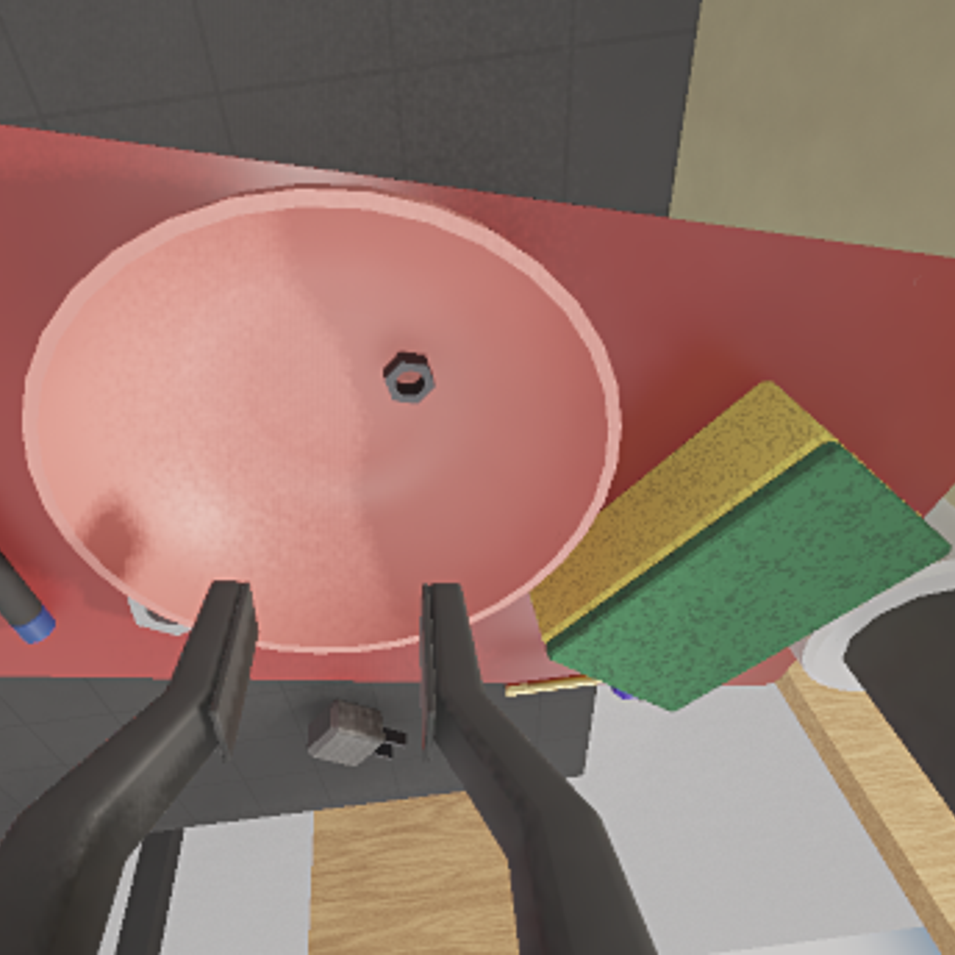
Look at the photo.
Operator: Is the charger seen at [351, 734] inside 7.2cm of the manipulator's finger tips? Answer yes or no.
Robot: no
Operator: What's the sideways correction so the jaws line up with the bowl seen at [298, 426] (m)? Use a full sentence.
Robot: The sideways correction needed to align the end effector with the bowl seen at [298, 426] is 0.018m left.
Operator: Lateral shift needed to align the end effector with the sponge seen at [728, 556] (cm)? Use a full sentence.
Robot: Measured sideways from the fingers, the position of the sponge seen at [728, 556] is 11.2cm right.
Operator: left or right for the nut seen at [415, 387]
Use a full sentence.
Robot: To center on the nut seen at [415, 387], the arm must translate right.
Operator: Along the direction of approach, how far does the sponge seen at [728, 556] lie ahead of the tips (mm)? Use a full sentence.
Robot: The approach-axis offset between the TCP and the sponge seen at [728, 556] is 44mm.
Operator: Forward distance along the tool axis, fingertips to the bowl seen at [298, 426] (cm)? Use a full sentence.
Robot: The approach depth from the fingertips to the bowl seen at [298, 426] is about 6.9cm.
